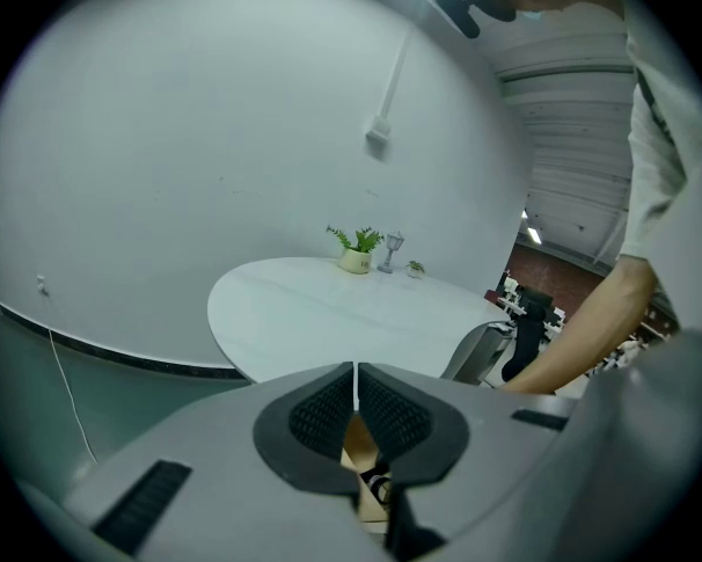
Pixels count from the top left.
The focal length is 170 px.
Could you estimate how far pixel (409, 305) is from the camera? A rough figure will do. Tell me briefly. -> 49 cm.
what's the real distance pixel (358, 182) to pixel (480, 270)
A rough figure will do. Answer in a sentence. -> My estimate is 138 cm.
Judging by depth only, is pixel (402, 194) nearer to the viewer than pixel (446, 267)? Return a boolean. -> True
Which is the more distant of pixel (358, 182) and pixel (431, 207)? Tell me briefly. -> Pixel (431, 207), I'd say.
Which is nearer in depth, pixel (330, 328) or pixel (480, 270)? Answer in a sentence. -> It's pixel (330, 328).
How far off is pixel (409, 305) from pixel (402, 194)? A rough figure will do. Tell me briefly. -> 58 cm
